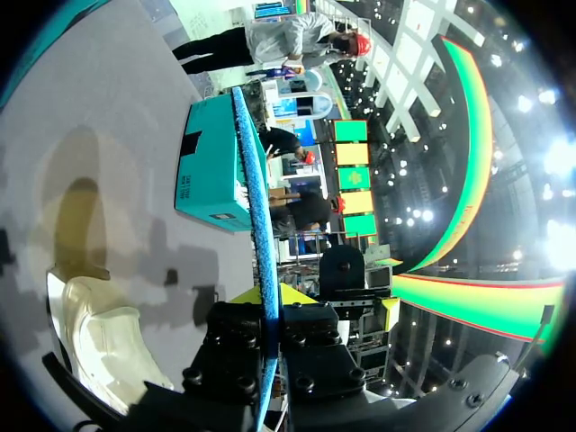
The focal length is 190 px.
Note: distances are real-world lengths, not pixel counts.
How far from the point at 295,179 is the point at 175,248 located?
275.54 inches

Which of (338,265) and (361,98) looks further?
(361,98)

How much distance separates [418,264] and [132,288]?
20.490ft

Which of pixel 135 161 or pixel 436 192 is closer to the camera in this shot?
pixel 135 161

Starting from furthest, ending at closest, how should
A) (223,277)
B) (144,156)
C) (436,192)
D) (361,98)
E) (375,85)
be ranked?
(361,98)
(375,85)
(436,192)
(223,277)
(144,156)

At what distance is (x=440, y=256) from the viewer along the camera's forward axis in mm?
3691

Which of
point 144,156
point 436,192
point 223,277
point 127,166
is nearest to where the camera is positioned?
point 127,166

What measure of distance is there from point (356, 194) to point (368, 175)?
99.2 centimetres

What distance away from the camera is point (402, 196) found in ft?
18.863

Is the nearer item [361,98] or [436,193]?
[436,193]

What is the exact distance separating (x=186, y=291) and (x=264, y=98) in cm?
286.6

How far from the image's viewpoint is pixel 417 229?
197.34 inches

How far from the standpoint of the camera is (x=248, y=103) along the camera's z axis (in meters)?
2.471

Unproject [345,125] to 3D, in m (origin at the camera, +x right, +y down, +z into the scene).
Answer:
(2.547, -3.608, 6.755)

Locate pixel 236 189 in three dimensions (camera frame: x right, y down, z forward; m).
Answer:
(-0.085, -0.049, 0.348)

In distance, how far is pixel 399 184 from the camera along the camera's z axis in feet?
19.298

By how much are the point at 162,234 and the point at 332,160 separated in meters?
7.504

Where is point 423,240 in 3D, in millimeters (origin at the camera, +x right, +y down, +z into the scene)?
(4392, 786, 4676)

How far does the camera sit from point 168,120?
0.323 meters

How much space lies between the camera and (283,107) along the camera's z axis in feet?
19.072

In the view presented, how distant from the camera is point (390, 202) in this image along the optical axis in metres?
6.407

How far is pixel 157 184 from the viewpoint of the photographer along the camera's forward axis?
0.300 meters

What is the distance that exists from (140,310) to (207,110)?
1.485 feet
